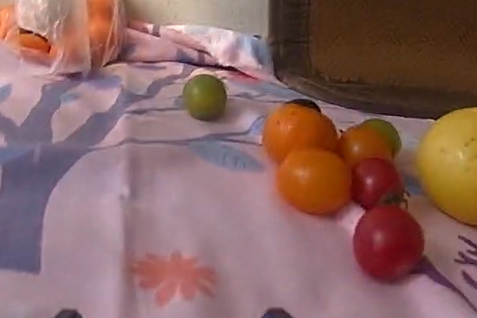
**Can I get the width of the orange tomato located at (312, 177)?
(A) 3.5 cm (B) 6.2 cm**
(A)

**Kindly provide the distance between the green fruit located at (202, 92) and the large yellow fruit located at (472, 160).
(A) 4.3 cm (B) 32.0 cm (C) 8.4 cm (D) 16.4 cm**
(D)

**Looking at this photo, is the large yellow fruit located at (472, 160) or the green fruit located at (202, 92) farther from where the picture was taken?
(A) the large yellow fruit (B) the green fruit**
(B)

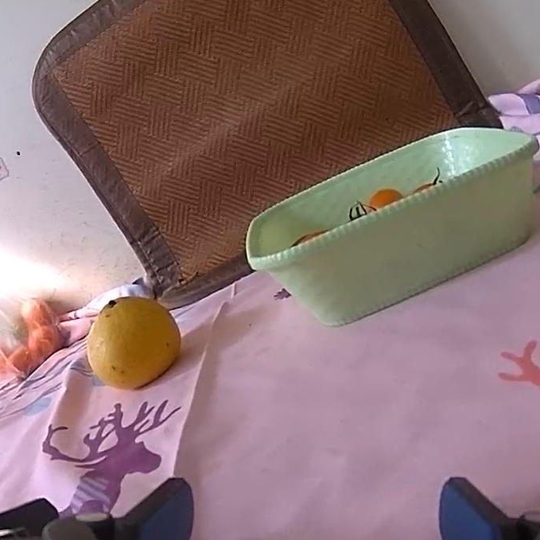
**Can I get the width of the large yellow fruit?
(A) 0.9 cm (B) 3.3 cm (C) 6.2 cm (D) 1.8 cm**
(C)

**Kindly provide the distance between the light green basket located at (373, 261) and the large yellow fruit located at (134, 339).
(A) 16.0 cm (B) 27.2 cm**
(A)

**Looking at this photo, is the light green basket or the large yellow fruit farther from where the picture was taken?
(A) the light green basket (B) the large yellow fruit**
(B)

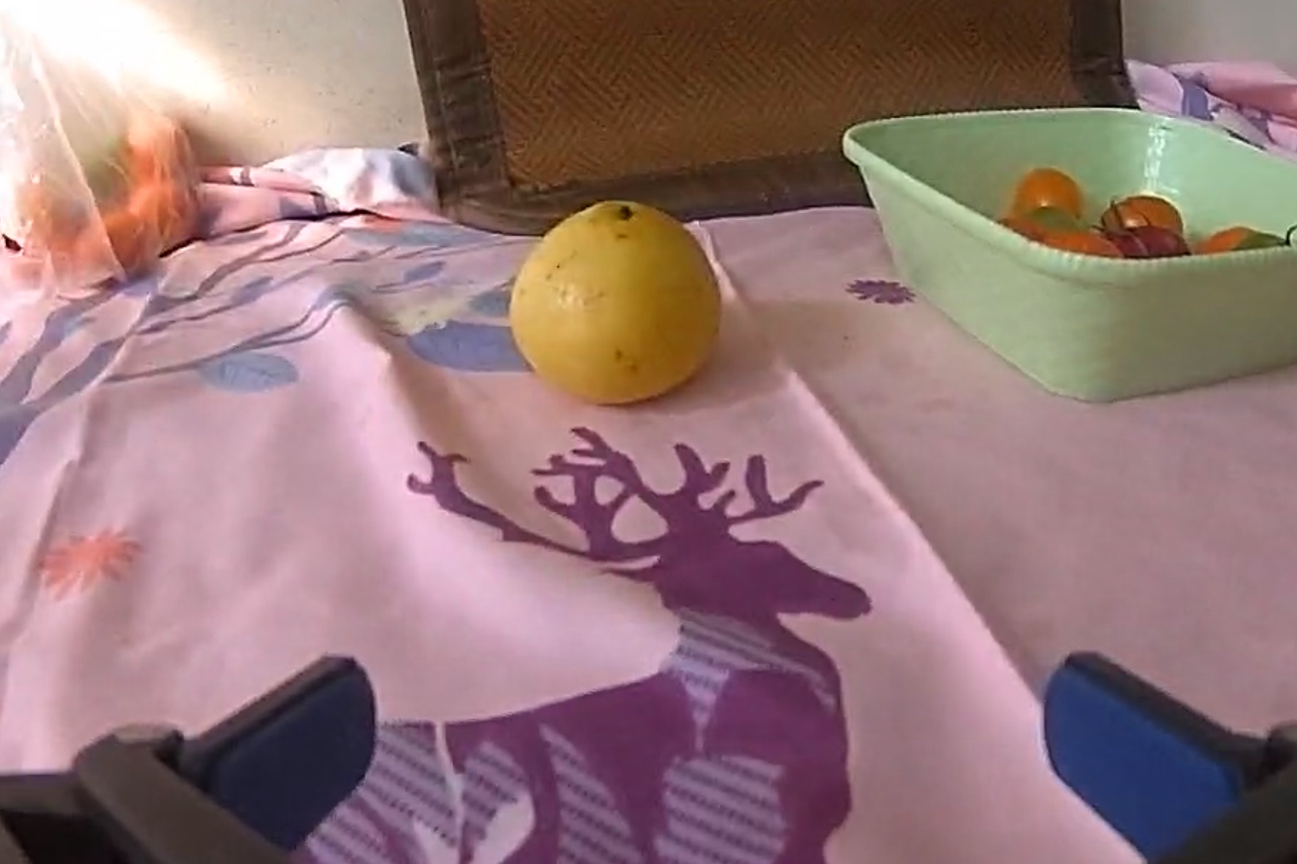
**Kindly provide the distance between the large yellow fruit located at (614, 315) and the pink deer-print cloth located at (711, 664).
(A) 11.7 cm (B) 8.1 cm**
(A)

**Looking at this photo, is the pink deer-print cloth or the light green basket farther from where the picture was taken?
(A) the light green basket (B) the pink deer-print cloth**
(A)

